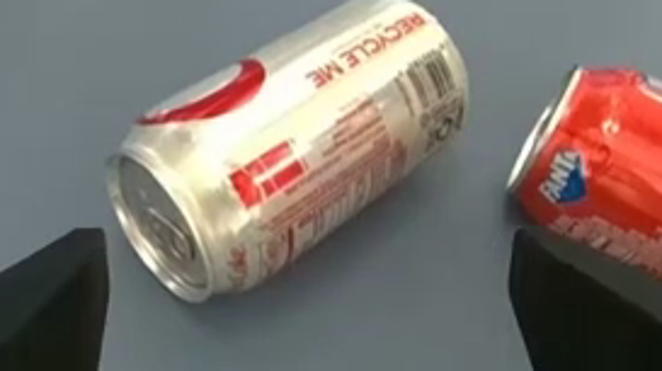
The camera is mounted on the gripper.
distance from the silver-red can at pixel (289, 144) to the spot at pixel (204, 6): 0.13 m
the spot at pixel (406, 236) to the spot at pixel (377, 340) straight line: 0.04 m
the spot at pixel (406, 236) camera range: 0.29 m
the spot at pixel (86, 83) depth value: 0.30 m
the spot at pixel (173, 8) range from camera: 0.34 m
lens-to-spot at pixel (217, 207) distance: 0.22 m
far object the spot at pixel (204, 6) vs the silver-red can at pixel (289, 144): The spot at pixel (204, 6)
the spot at pixel (86, 83) ↔ the spot at pixel (602, 170) distance: 0.19 m
